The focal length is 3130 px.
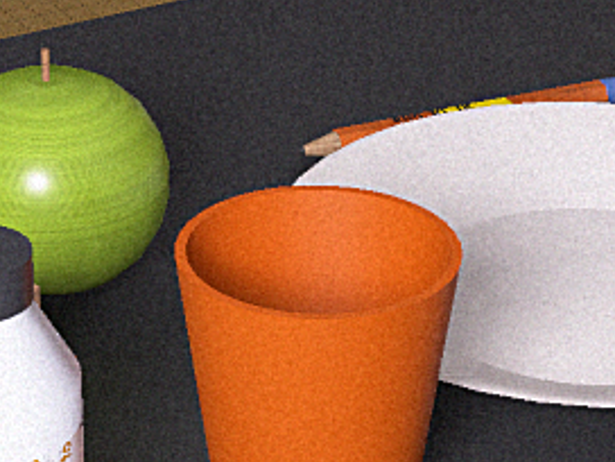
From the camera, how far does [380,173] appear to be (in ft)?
3.448

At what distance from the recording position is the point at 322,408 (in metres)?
0.840

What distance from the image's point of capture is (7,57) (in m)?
1.172

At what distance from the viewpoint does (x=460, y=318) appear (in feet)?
3.246

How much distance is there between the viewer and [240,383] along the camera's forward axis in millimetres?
843
